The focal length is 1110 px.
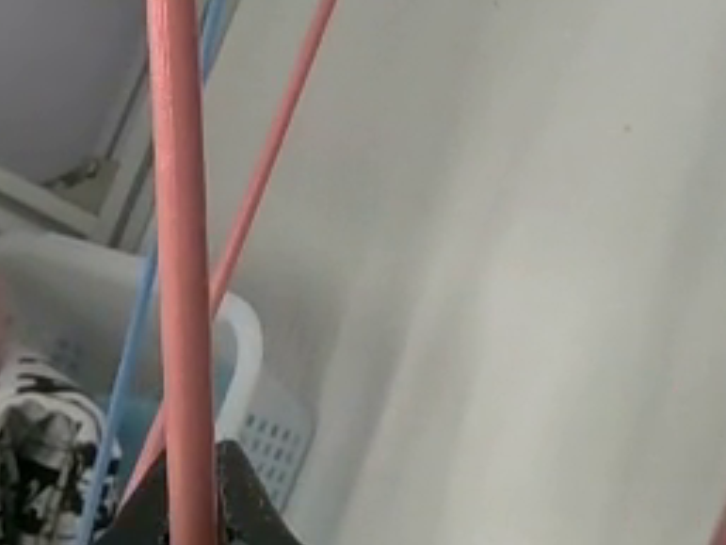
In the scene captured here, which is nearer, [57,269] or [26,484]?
[26,484]

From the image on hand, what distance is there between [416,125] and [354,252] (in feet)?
0.268

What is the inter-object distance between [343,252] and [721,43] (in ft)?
0.743

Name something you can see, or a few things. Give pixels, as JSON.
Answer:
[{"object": "pink hanger", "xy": [170, 193]}]

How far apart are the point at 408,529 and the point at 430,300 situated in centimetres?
12.2

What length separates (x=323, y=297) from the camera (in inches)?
25.37

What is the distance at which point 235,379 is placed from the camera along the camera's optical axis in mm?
512

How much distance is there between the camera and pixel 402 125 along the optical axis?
25.87 inches

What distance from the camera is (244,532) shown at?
4.24 inches

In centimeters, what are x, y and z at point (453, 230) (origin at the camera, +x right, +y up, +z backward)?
(4.7, 2.2, -60.9)

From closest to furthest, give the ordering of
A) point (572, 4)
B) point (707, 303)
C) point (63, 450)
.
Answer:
point (63, 450)
point (707, 303)
point (572, 4)

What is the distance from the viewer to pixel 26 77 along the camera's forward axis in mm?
803

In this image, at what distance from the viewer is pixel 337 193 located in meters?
0.667

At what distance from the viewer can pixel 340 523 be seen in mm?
579

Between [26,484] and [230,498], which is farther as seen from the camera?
[26,484]

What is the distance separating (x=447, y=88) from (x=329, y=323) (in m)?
0.150

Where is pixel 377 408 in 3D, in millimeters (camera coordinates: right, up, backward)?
(6, -72, -593)

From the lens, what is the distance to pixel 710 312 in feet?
1.677
